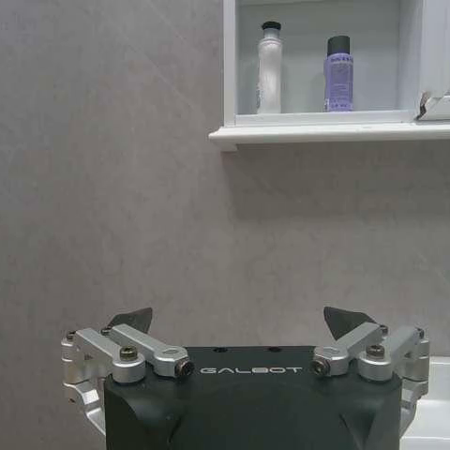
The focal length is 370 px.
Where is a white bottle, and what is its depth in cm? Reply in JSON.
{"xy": [270, 68], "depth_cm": 56.7}
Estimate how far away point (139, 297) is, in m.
0.704
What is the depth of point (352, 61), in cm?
56.2
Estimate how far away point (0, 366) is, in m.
0.755
